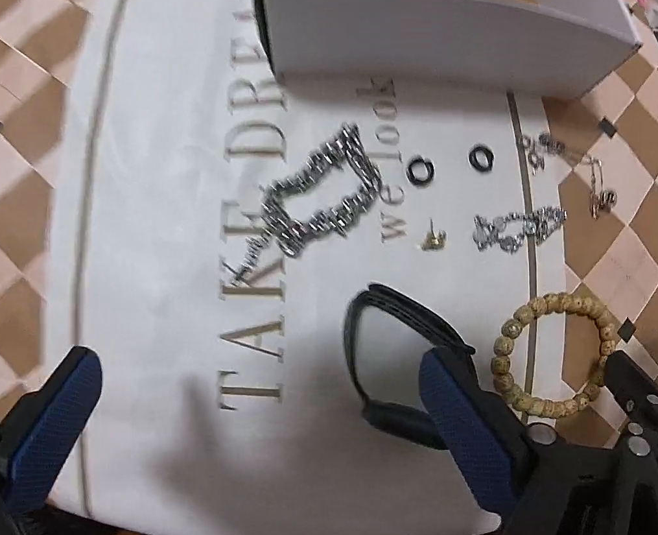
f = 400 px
| distance from camera to the surface at (202, 193) (meters) | 0.174 |
| Euclidean the surface at (202, 193)–the surface at (588, 109) (meters) | 0.231 |
| the surface at (311, 142) z distance from camera (meters) | 0.180 |
| distance camera to the surface at (437, 286) (meters) | 0.179 |
| d(the surface at (131, 107), the surface at (437, 286)) (meters) | 0.176 |
| farther from lens, the surface at (360, 50) or the surface at (588, 109) | surface at (588, 109) |
| range to the surface at (207, 457) (meters) | 0.166 |
